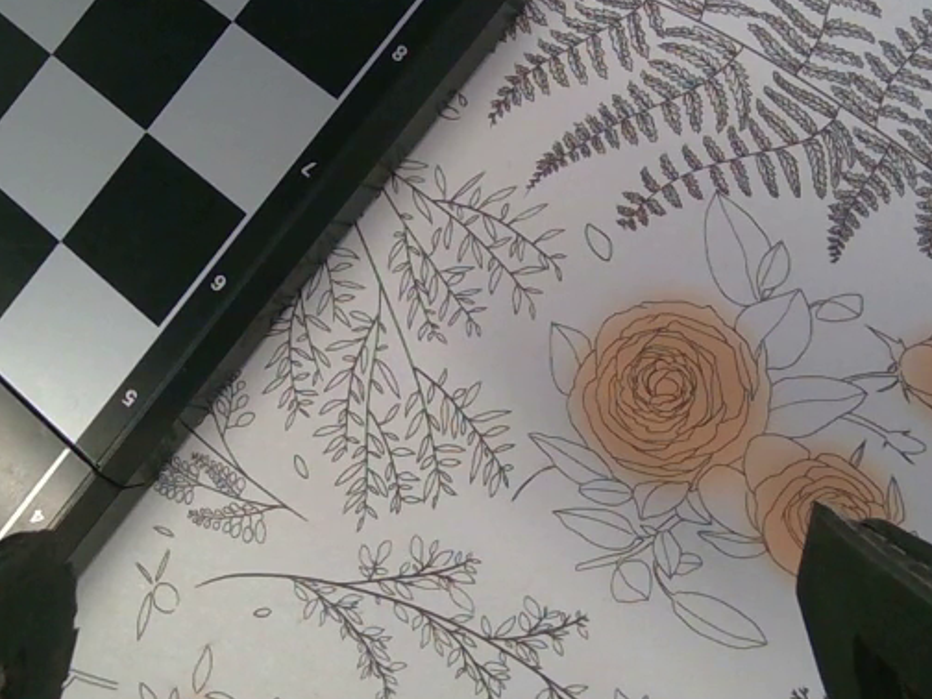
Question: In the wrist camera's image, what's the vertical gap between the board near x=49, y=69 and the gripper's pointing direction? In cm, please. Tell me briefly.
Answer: I'd say 3.9 centimetres up.

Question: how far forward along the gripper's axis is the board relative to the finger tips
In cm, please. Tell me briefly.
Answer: 11.4 centimetres forward.

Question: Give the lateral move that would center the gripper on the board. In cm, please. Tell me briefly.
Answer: Probably 9.5 centimetres to the left.

